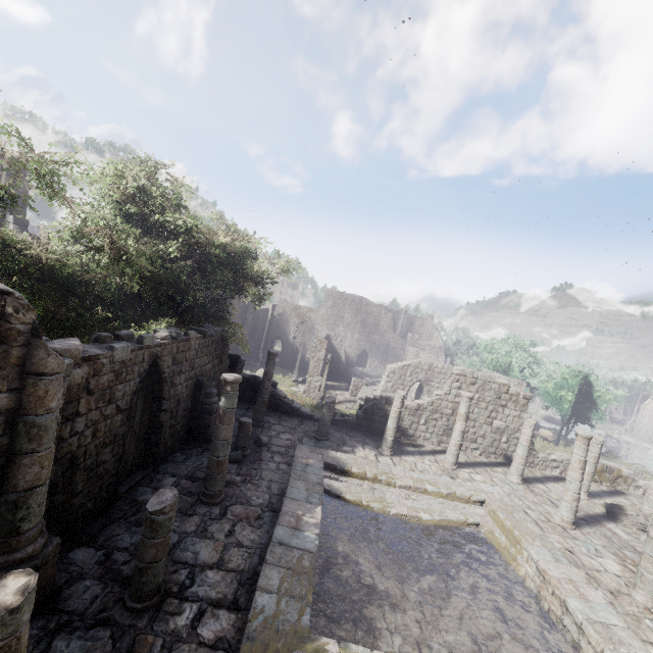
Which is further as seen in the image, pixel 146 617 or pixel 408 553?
pixel 408 553

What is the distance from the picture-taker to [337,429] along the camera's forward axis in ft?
62.7

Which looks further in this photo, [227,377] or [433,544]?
[433,544]

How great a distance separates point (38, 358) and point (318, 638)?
23.8 feet

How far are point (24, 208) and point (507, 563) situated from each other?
1224 inches

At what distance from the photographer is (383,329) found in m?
51.2

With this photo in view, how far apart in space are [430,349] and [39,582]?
50419mm

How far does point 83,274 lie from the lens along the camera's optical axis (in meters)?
13.2

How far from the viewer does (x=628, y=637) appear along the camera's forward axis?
814 centimetres

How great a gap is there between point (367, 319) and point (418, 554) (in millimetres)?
41757

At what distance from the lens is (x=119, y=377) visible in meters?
8.29

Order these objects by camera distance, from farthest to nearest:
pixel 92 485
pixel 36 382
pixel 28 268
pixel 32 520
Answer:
pixel 28 268 → pixel 92 485 → pixel 32 520 → pixel 36 382

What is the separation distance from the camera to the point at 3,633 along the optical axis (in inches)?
117

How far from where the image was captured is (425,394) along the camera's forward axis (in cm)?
3156

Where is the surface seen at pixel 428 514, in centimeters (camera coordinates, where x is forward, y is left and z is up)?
(1280, -398, -738)

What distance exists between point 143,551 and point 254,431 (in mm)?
9938

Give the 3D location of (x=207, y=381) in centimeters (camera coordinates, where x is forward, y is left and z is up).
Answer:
(1488, 542, -249)

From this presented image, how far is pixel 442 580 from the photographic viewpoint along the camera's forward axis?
9453 millimetres

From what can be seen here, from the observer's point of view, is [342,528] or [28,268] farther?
[28,268]

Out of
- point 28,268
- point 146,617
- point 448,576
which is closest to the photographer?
point 146,617

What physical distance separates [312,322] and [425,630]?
43914mm

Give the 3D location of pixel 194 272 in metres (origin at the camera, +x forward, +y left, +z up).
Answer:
(14.24, 5.76, 2.34)

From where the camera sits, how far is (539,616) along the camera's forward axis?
8.91m
